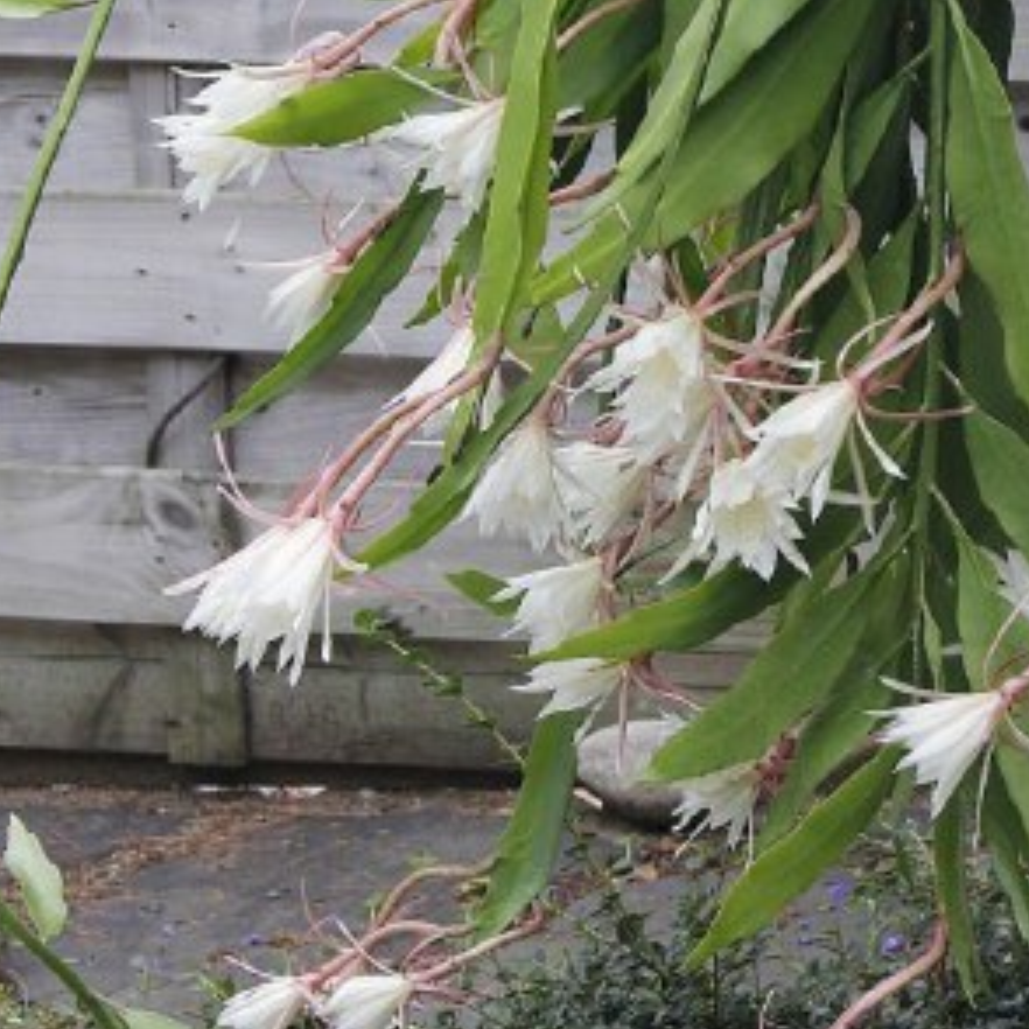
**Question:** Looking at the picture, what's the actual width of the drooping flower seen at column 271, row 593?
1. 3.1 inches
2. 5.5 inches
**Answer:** 1

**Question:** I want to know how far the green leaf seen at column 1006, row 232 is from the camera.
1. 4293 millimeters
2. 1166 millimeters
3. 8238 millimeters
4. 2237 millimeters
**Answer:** 4

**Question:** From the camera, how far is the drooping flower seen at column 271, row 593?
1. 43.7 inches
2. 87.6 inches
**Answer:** 2

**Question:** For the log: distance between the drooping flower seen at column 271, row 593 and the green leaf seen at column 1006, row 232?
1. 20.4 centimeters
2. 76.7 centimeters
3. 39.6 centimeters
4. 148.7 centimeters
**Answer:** 3

